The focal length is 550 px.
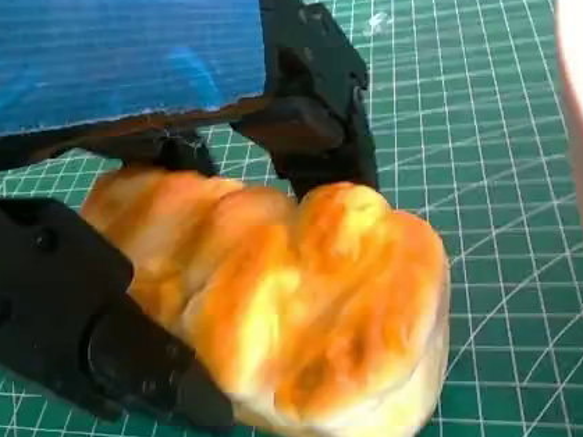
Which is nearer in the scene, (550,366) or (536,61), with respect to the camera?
(550,366)

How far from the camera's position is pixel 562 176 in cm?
18.1

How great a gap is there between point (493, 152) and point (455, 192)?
0.022 metres

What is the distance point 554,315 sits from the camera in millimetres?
152

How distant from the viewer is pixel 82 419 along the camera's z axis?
0.527 ft

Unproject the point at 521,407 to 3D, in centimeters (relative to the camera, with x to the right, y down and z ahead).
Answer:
(5.6, 4.6, 13.9)

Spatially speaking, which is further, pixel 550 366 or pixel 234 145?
pixel 234 145

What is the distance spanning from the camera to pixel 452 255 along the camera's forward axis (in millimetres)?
170

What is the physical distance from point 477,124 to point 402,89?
0.036m

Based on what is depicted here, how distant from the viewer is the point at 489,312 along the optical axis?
157 millimetres

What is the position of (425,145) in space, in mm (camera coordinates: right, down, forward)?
(49, -27, 202)

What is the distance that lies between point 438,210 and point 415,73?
0.076m

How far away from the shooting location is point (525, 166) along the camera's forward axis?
0.186 metres

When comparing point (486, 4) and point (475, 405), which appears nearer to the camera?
point (475, 405)

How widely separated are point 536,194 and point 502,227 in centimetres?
1.7

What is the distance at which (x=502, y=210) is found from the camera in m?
0.177

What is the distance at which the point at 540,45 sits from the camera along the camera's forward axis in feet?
0.735
